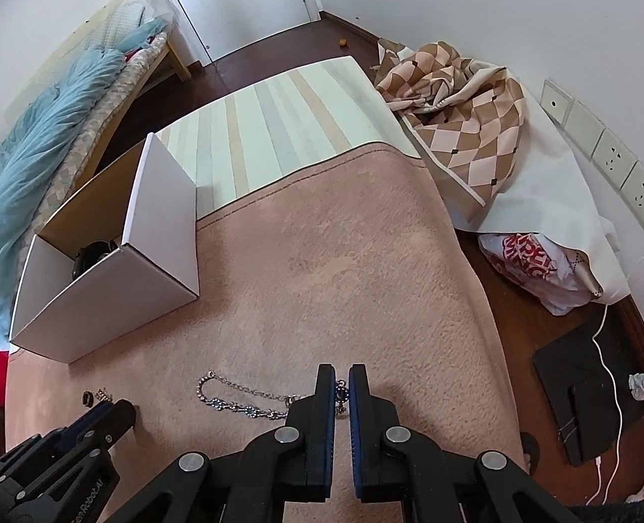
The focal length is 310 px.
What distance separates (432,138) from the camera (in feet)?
1.87

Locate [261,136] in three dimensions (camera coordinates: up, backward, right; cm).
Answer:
(12.0, -27.3, -5.8)

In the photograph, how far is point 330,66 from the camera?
32.6 cm

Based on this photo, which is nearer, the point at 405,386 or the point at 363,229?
the point at 405,386

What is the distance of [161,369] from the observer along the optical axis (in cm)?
17.7

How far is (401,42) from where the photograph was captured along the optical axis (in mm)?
1023

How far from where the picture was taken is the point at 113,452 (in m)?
0.15

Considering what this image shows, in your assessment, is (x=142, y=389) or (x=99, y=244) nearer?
(x=142, y=389)

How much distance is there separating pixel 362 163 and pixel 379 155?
0.01 m

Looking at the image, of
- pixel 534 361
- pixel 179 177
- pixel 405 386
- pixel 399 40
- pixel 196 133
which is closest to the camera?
pixel 405 386

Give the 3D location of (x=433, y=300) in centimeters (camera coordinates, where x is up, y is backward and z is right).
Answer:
(-2.0, -15.3, 5.8)

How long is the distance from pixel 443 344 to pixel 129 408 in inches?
7.91

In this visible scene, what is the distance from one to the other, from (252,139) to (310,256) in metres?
0.15

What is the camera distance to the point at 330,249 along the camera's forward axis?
0.19 metres

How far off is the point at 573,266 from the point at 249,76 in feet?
5.62

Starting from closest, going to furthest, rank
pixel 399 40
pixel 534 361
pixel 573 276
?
pixel 573 276, pixel 534 361, pixel 399 40

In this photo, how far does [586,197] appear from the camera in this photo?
1.311 feet

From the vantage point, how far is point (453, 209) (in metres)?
0.56

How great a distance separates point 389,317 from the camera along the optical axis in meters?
0.15

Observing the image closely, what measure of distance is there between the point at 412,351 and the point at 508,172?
517mm

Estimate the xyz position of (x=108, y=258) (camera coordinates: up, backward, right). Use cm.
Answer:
(0.5, -13.8, -11.5)

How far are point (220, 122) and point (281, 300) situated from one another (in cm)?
24.6

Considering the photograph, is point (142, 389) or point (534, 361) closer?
point (142, 389)
